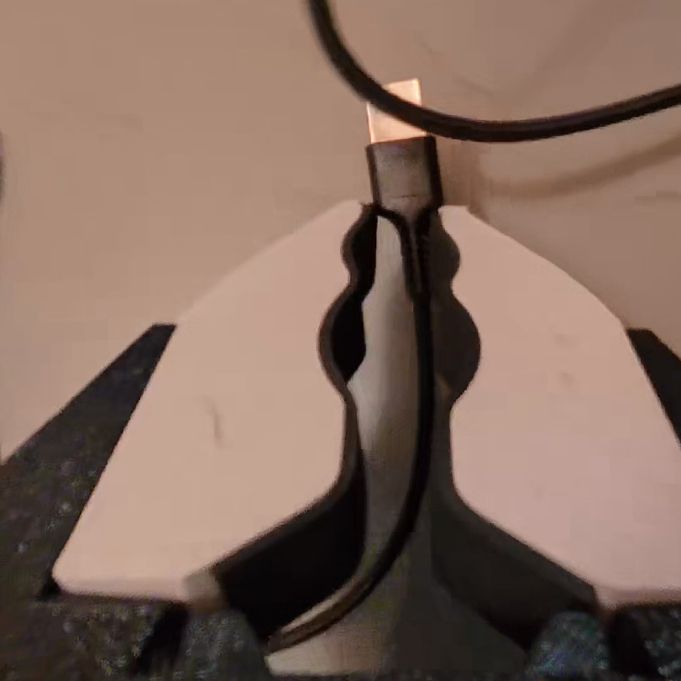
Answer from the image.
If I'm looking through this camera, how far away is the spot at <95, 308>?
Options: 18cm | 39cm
18cm
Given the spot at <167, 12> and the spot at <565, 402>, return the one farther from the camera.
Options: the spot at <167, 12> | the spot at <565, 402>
the spot at <167, 12>
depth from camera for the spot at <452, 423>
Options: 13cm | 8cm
8cm
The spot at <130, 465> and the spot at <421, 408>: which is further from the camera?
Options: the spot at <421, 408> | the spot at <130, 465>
the spot at <421, 408>
